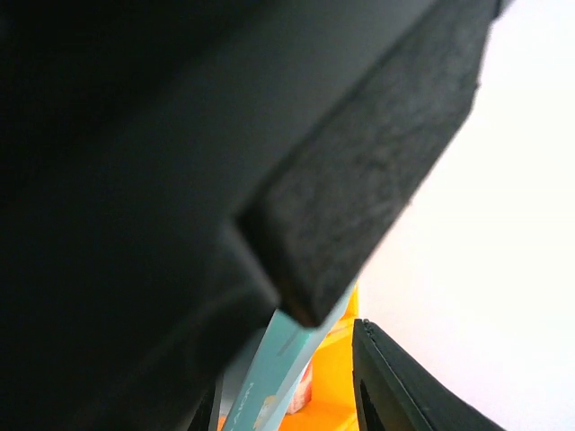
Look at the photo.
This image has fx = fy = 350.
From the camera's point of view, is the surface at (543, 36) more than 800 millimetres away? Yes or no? no
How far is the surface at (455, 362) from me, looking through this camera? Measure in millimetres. 593
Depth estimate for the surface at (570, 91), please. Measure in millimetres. 458
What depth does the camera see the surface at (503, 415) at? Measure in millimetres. 567
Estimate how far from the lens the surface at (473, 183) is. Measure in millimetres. 535
